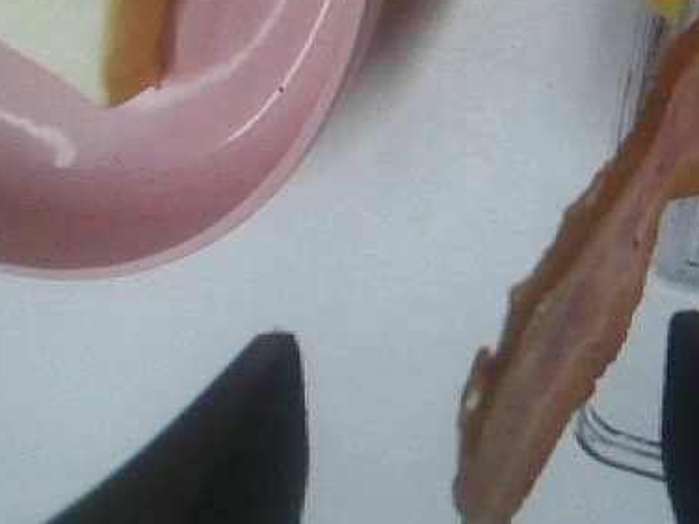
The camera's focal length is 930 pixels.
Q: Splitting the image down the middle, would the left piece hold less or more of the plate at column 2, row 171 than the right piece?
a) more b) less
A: a
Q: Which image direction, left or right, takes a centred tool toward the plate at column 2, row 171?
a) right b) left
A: b
